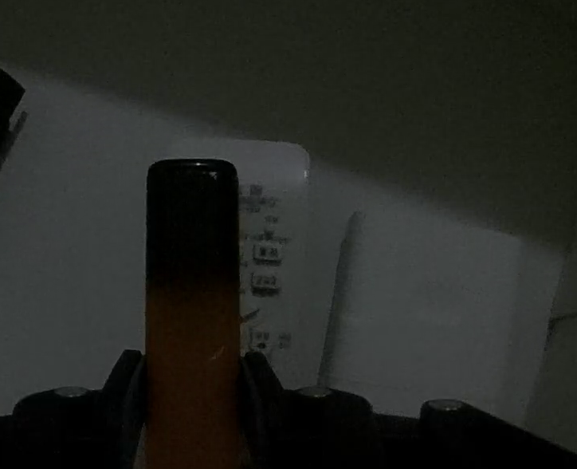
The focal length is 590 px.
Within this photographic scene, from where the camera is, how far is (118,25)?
0.752 feet

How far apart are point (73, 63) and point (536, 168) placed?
19.2cm

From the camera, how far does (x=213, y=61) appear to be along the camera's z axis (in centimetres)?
22.6

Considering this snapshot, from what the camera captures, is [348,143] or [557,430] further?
[348,143]

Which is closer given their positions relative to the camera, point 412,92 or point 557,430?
point 557,430

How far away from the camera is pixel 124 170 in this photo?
0.728 ft

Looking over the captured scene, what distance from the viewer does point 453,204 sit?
0.710ft

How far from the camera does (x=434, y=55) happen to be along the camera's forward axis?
0.22 m

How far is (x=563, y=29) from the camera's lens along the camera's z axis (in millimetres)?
221

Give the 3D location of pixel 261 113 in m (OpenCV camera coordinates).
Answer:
(-0.010, -0.046, 0.223)

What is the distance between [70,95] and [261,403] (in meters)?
0.17

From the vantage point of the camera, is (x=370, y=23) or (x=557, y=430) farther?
(x=370, y=23)

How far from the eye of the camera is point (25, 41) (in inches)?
9.06

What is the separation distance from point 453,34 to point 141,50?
126 mm

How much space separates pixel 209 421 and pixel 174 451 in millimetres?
10

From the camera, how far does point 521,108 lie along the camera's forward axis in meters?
0.22

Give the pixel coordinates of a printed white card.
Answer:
(280, 264)

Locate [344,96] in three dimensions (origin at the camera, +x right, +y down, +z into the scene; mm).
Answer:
(22, -52, 223)
